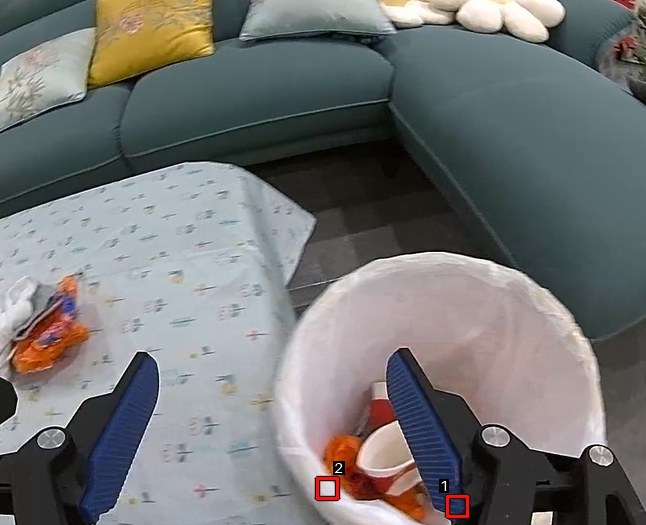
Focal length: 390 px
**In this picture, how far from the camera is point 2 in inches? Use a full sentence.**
From where the picture was taken, point 2 is about 8.3 inches away.

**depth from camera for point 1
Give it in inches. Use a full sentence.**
The distance between the camera and point 1 comes out to 2.8 inches.

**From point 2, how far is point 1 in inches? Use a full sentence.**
Point 1 lies at a distance from point 2 of about 6.5 inches.

